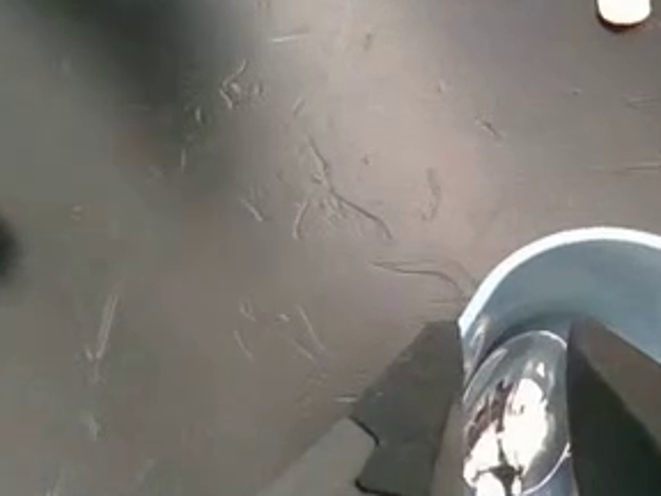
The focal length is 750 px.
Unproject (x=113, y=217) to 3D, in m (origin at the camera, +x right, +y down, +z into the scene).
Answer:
(-0.070, -0.010, 0.258)

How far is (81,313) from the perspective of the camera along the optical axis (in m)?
0.253

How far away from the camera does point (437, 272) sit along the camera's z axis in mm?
240

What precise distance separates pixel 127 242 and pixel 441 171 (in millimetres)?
106

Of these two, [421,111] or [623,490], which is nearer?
[623,490]

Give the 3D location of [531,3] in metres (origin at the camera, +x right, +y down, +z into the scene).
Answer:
(0.071, -0.086, 0.254)

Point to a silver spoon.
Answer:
(506,425)

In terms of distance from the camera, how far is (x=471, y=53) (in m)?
0.253

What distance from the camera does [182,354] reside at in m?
0.246

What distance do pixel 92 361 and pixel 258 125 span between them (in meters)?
0.093

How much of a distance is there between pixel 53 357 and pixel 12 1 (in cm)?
12.7

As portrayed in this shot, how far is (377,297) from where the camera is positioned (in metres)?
0.241

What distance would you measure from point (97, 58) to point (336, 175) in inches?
3.70

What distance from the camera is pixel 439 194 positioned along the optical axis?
0.245 meters

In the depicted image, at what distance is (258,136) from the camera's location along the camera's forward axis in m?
0.257

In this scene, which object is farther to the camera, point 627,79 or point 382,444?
point 627,79

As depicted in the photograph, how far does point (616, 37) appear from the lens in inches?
9.75
